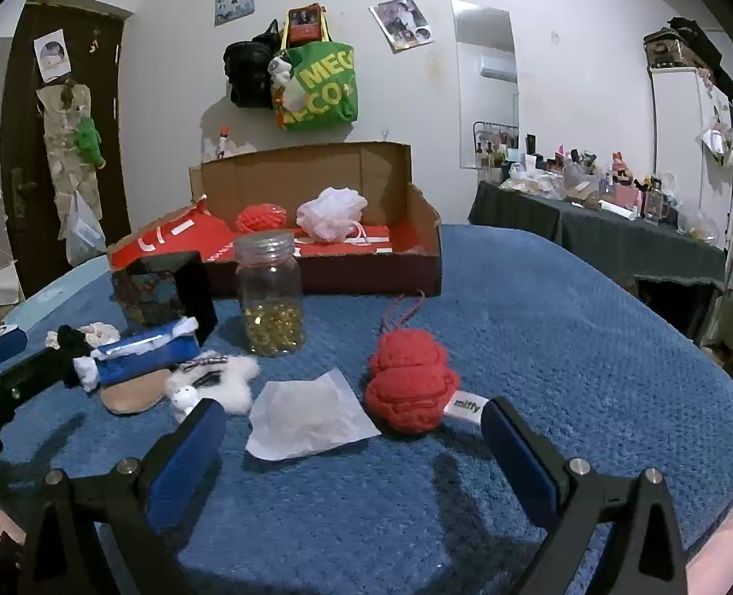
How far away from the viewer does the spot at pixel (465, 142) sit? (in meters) Roughly 1.21 m.
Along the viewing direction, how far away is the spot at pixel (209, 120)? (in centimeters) Roughly 115 cm.
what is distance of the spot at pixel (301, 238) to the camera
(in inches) Roughly 18 in.
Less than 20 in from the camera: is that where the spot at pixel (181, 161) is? Nope.
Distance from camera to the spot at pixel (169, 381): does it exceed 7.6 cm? Yep.
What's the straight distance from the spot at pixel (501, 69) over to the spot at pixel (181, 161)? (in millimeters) Roughly 1580 mm.
